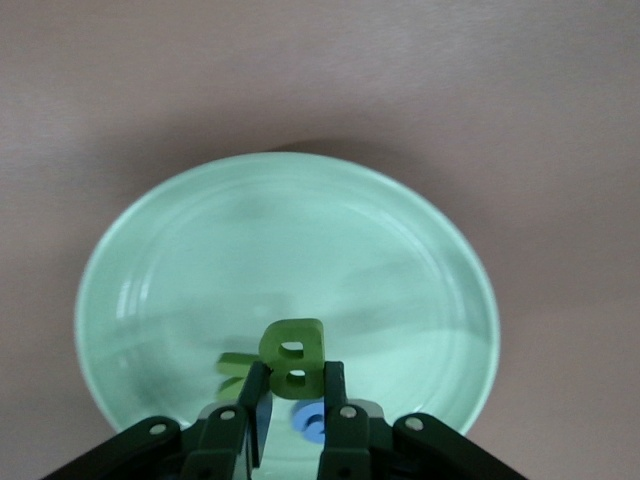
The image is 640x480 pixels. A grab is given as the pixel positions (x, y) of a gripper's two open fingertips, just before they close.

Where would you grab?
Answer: [[307, 92], [314, 235]]

